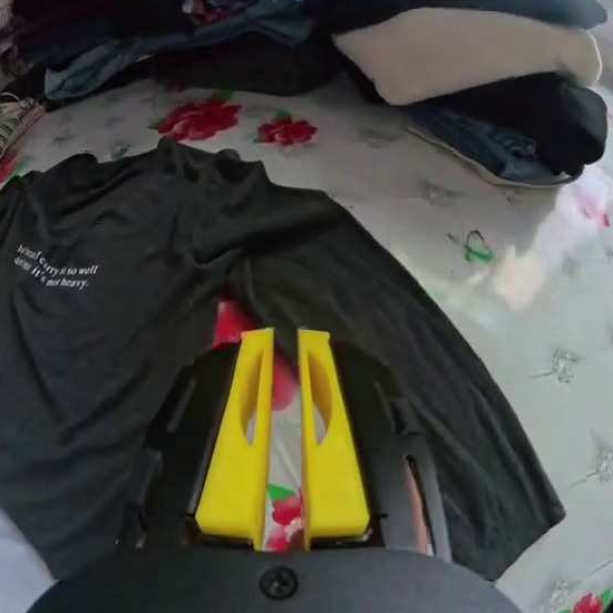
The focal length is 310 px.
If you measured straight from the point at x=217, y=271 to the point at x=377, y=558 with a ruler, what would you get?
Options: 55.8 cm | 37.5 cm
37.5 cm
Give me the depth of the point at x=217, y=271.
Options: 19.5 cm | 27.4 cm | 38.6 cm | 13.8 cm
38.6 cm
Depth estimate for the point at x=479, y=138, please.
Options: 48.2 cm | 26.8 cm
48.2 cm
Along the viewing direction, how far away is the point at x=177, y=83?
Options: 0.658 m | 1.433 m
0.658 m
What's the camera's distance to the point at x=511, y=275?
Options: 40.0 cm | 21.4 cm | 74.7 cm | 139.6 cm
40.0 cm
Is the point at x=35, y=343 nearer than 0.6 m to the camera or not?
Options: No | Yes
Yes
